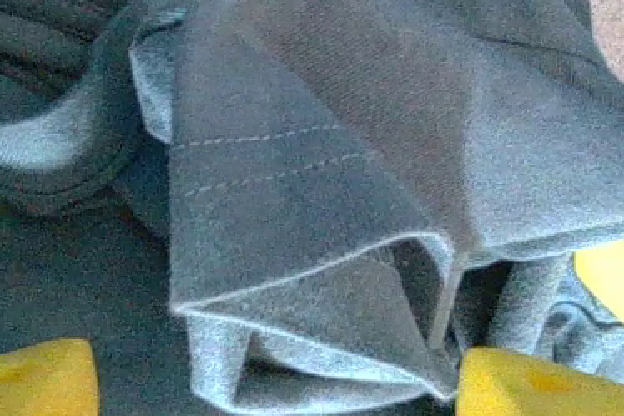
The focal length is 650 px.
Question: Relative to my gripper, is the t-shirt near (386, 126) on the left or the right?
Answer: For the t-shirt near (386, 126), it's right.

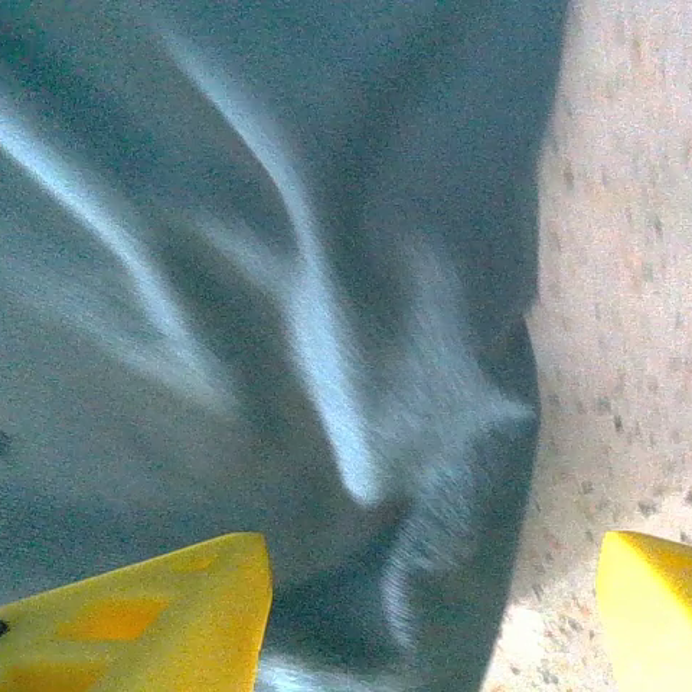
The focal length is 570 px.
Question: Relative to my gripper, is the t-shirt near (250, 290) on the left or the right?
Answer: For the t-shirt near (250, 290), it's left.

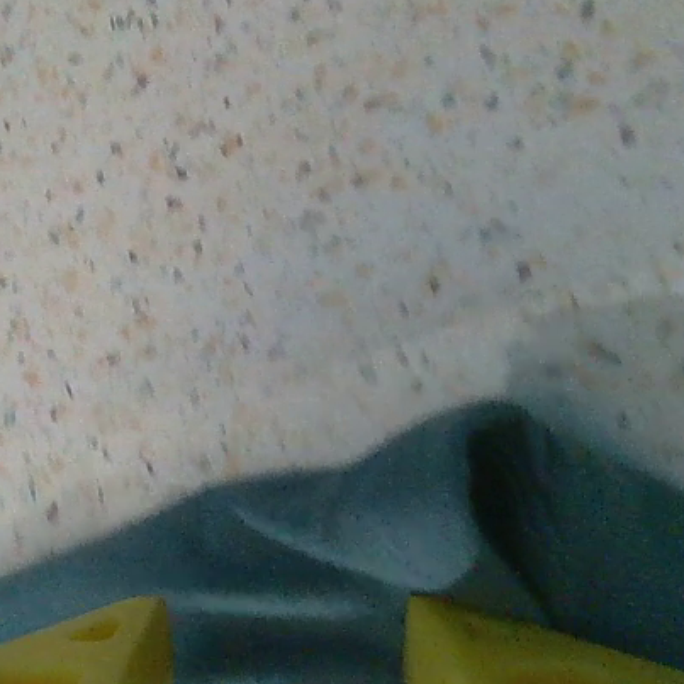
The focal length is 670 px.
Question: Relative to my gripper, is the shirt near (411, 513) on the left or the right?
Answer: For the shirt near (411, 513), it's right.

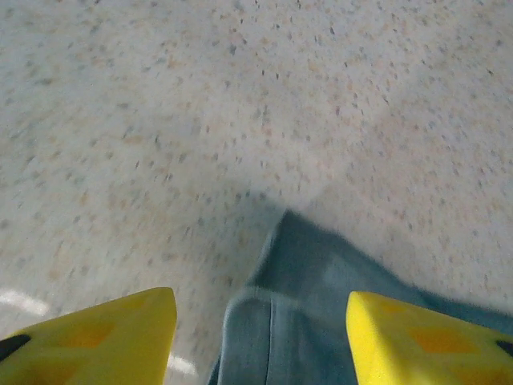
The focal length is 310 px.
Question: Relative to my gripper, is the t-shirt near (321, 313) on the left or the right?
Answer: For the t-shirt near (321, 313), it's right.

